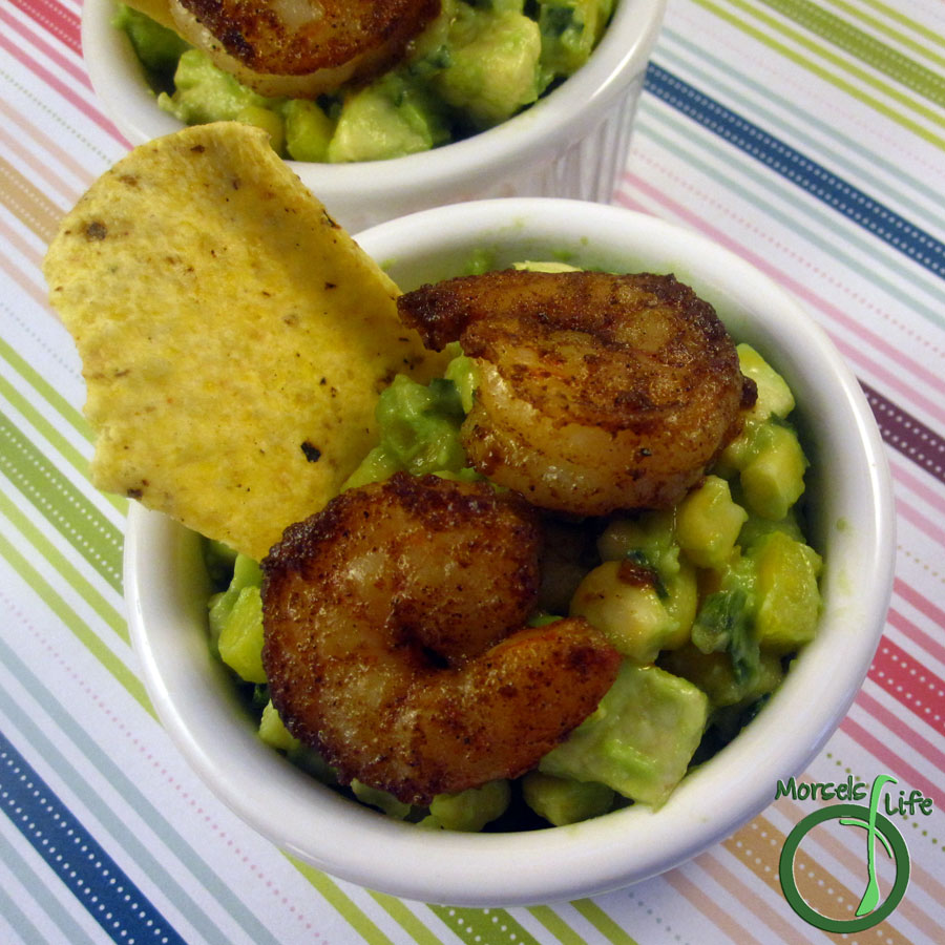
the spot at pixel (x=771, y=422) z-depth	0.192 m.
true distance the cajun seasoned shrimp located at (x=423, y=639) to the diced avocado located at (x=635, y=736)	0.026 m.
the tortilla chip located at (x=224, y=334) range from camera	0.190 m.
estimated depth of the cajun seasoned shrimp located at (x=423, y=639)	0.174 m.
